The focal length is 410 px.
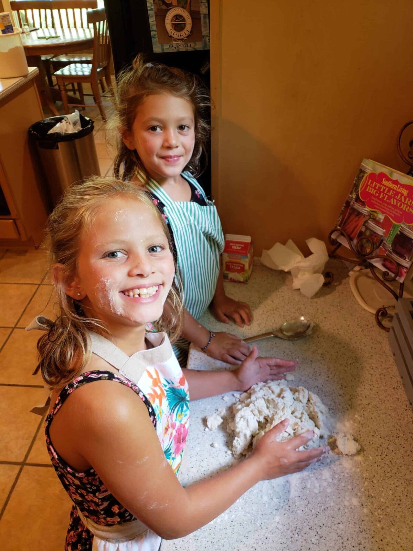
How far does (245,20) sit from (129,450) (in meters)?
0.92

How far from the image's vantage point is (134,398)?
1.87 feet

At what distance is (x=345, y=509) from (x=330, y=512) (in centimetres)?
3

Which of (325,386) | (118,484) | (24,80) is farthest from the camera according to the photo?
(24,80)

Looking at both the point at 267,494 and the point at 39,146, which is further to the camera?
the point at 39,146

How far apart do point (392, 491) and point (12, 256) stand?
2.11 metres

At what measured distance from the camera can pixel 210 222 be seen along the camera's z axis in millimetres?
1022

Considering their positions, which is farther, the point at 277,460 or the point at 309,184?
the point at 309,184

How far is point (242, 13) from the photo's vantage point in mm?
912

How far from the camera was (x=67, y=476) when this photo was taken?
64cm

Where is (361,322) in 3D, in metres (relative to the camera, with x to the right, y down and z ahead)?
(0.40, 0.12, 1.04)

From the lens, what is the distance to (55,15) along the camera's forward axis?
161 inches

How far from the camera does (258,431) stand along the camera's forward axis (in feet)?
2.56

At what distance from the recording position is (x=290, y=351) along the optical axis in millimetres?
972

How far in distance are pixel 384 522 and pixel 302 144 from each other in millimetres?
860

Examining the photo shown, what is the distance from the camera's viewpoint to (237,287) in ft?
3.89

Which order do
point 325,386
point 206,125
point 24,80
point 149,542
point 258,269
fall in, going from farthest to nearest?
point 24,80 > point 258,269 > point 206,125 > point 325,386 > point 149,542

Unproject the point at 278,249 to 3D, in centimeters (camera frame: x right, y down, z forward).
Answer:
(22, -8, 123)

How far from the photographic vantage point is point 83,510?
2.27 ft

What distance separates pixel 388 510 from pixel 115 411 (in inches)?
19.8

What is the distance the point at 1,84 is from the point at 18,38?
266 millimetres

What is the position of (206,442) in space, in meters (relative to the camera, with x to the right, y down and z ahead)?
(0.00, 0.32, 0.78)

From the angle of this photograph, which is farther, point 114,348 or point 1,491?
point 1,491
